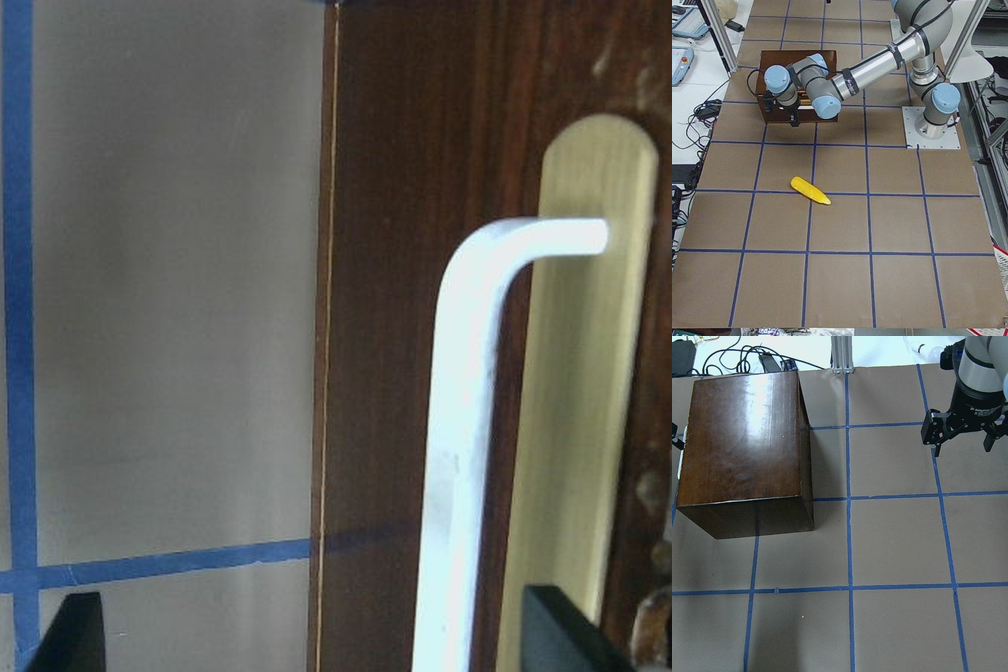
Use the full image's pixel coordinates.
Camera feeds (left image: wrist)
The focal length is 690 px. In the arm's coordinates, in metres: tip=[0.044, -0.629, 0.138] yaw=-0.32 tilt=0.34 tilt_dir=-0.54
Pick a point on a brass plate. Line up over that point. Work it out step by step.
Brass plate: pixel (585, 444)
Spot straight below the gripper: (176, 436)
Error right in the picture ≈ 0.057 m
Error up in the picture ≈ 0.039 m
Picture right, in the arm's axes = (cos(yaw), sin(yaw)) = (cos(-0.32), sin(-0.32)) = (0.949, -0.315)
Picture up, in the arm's axes = (-sin(yaw), cos(yaw)) = (0.315, 0.949)
Move = error right × picture right + error up × picture up = 0.057 × (0.949, -0.315) + 0.039 × (0.315, 0.949) = (0.066, 0.019) m
Goal = tip + move = (0.044, -0.629) + (0.066, 0.019) = (0.110, -0.610) m
Distance to move = √(0.066² + 0.019²) = 0.069 m
Already lined up (within 0.02 m)? 0.069 ≥ 0.02, so no
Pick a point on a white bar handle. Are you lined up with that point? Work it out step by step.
White bar handle: pixel (460, 487)
Spot straight below the gripper: (176, 436)
Error right in the picture ≈ 0.028 m
Error up in the picture ≈ 0.031 m, ignoring height (the point only appears below the landing spot because of the viewpoint)
Picture right, in the arm's axes = (cos(yaw), sin(yaw)) = (cos(-0.32), sin(-0.32)) = (0.949, -0.315)
Picture up, in the arm's axes = (-sin(yaw), cos(yaw)) = (0.315, 0.949)
Move = error right × picture right + error up × picture up = 0.028 × (0.949, -0.315) + 0.031 × (0.315, 0.949) = (0.036, 0.021) m
Goal = tip + move = (0.044, -0.629) + (0.036, 0.021) = (0.080, -0.608) m
Distance to move = √(0.036² + 0.021²) = 0.042 m
Lined up (within 0.02 m)? 0.042 ≥ 0.02, so no
